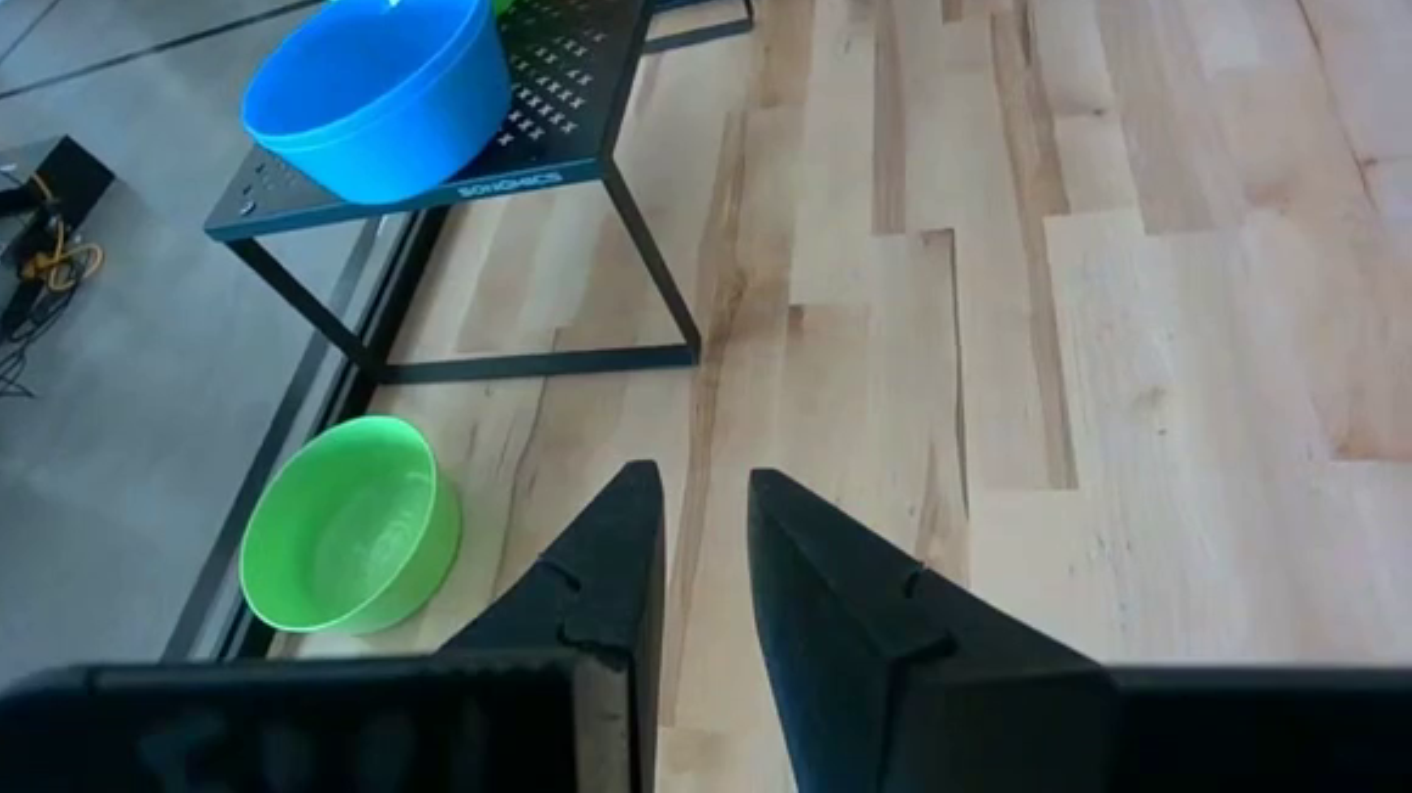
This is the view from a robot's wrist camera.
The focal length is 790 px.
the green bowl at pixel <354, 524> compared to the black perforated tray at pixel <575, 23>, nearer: black perforated tray
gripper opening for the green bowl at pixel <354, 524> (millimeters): 119
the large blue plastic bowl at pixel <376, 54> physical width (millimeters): 101
